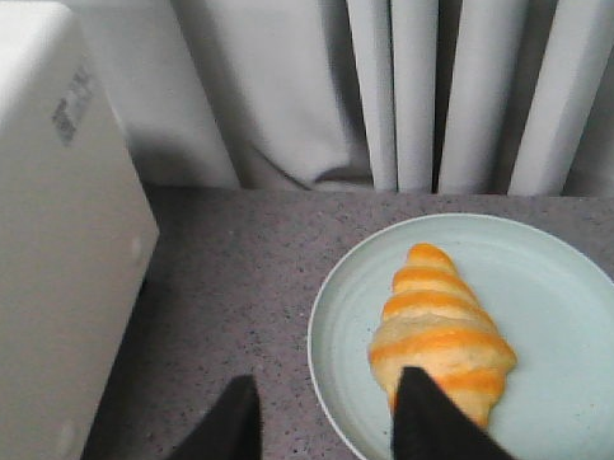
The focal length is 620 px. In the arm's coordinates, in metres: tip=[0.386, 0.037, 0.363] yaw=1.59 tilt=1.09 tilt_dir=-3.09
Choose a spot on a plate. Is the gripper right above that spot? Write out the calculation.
Plate: at (567, 426)
Going straight down, the gripper lands: below the picture
Offset right in the picture ≈ 0.123 m
Offset up in the picture ≈ 0.108 m
Picture right, in the arm's axes = (cos(yaw), sin(yaw)) = (cos(1.59), sin(1.59)) = (-0.019, 1.000)
Picture up, in the arm's axes = (-sin(yaw), cos(yaw)) = (-1.000, -0.019)
Move = offset right × picture right + offset up × picture up = 0.123 × (-0.019, 1.000) + 0.108 × (-1.000, -0.019) = (-0.110, 0.121) m
New position = tip + move = (0.386, 0.037) + (-0.110, 0.121) = (0.276, 0.158) m
Distance to move = √((-0.110)² + 0.121²) = 0.164 m
Lined up (within 0.02 m)? 0.164 ≥ 0.02, so no
